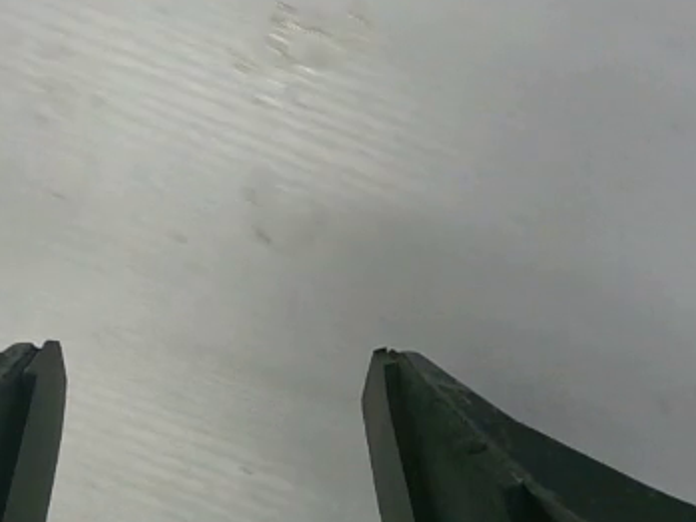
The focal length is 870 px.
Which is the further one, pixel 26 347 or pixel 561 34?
pixel 561 34

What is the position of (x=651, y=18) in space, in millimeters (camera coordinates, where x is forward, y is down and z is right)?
(237, -63, 78)

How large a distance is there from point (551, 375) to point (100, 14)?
6.25 inches

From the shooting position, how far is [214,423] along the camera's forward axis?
0.795 ft

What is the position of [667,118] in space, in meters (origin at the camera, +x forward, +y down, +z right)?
(0.239, -0.037, 0.082)

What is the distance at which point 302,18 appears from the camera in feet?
0.776

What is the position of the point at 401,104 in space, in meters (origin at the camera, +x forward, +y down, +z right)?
(0.238, -0.042, 0.014)

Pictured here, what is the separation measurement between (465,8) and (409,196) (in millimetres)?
52

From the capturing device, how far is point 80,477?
0.797 feet

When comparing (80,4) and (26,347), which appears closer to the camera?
(26,347)

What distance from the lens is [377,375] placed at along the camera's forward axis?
0.146 metres

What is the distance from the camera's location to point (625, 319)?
0.792ft

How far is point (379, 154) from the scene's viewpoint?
0.239 metres

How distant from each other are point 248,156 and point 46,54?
6.5 cm

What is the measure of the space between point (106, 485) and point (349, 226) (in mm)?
102

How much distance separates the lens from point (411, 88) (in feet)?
0.780

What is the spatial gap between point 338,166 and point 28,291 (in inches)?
3.74

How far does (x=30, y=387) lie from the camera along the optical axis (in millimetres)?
124

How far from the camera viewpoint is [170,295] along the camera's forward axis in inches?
9.46

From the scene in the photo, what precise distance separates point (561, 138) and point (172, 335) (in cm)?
11.8

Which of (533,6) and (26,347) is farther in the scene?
(533,6)
